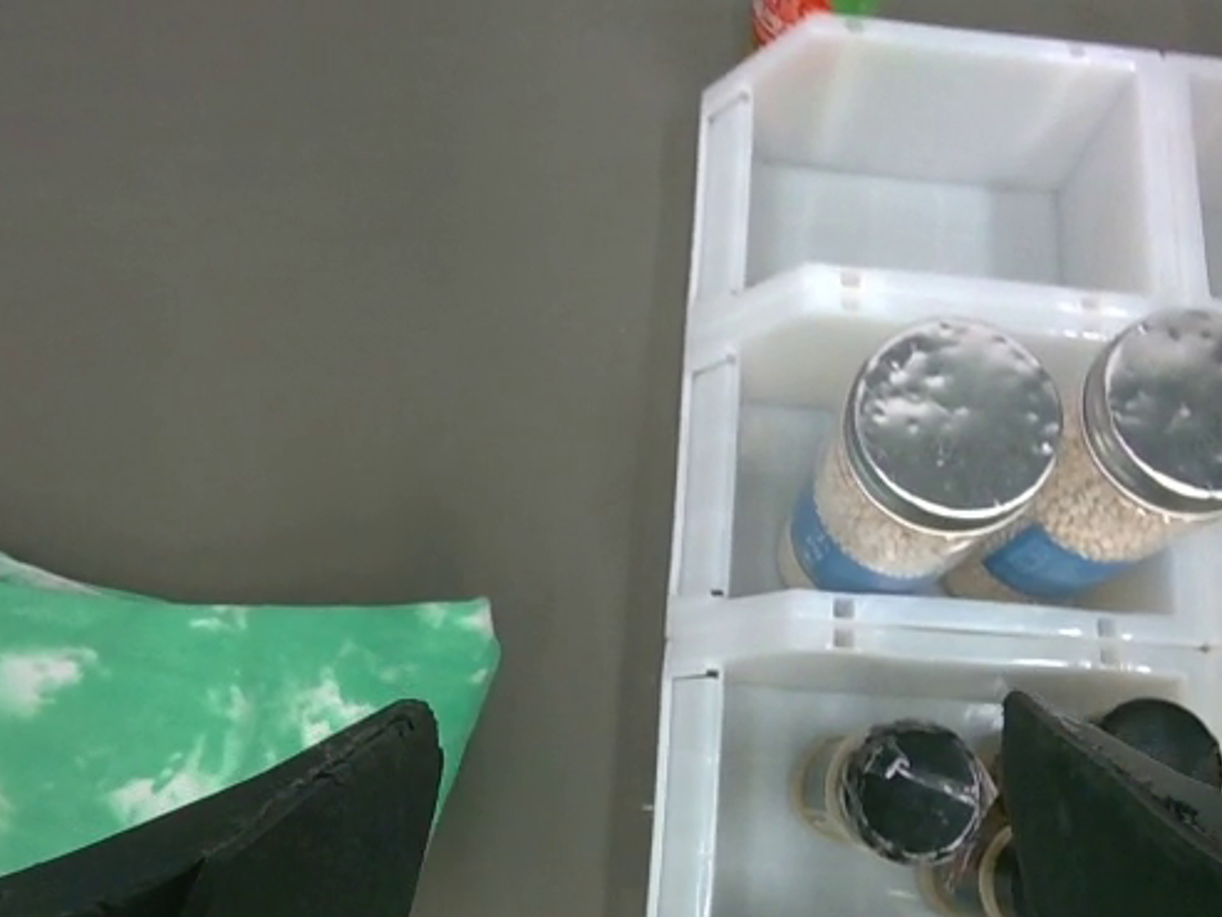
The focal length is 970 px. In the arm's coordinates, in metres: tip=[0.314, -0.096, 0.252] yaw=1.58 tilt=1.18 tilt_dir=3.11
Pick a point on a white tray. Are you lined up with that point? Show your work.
White tray: at (898, 174)
Going straight down, the gripper lands at: (667, 820)
Offset right in the image ≈ 0.102 m
Offset up in the image ≈ 0.293 m
Image right, in the arm's axes = (cos(yaw), sin(yaw)) = (cos(1.58), sin(1.58)) = (-0.009, 1.000)
Image up, in the arm's axes = (-sin(yaw), cos(yaw)) = (-1.000, -0.009)
Move = offset right × image right + offset up × image up = 0.102 × (-0.009, 1.000) + 0.293 × (-1.000, -0.009) = (-0.294, 0.099) m
New position = tip + move = (0.314, -0.096) + (-0.294, 0.099) = (0.020, 0.003) m
Length of the move = √((-0.294)² + 0.099²) = 0.310 m
Lined up (within 0.02 m)? 0.310 ≥ 0.02, so no
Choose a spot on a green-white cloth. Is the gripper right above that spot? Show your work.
Green-white cloth: at (70, 707)
Going straight down, the gripper lands at: (667, 820)
Offset right in the image ≈ -0.208 m
Offset up in the image ≈ 0.035 m
Image right, in the arm's axes = (cos(yaw), sin(yaw)) = (cos(1.58), sin(1.58)) = (-0.009, 1.000)
Image up, in the arm's axes = (-sin(yaw), cos(yaw)) = (-1.000, -0.009)
Move = offset right × image right + offset up × image up = -0.208 × (-0.009, 1.000) + 0.035 × (-1.000, -0.009) = (-0.033, -0.208) m
New position = tip + move = (0.314, -0.096) + (-0.033, -0.208) = (0.281, -0.304) m
Length of the move = √((-0.033)² + (-0.208)²) = 0.211 m
Lined up (within 0.02 m)? 0.211 ≥ 0.02, so no
